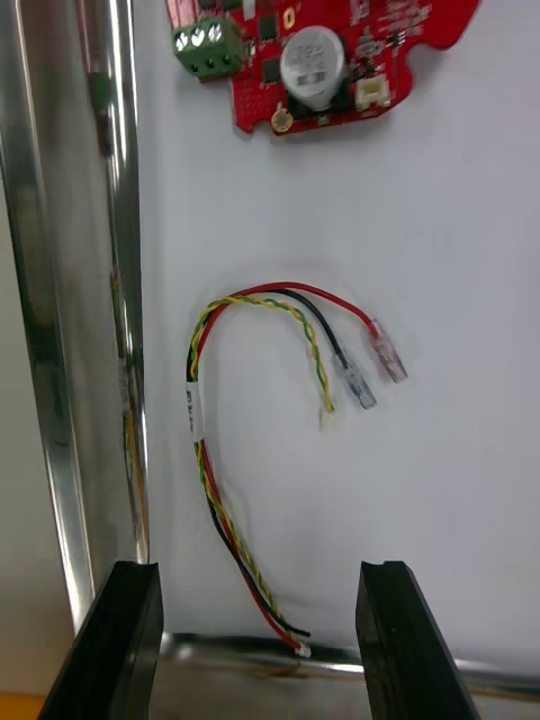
What's the camera's distance to pixel column 240, row 291? Roughly is fine. Answer: That's 150 mm.
Depth reading at pixel column 446, row 537? Roughly is fine. Answer: It's roughly 169 mm from the lens.
Distance of pixel column 395, row 339 from camera < 80 mm? Answer: no
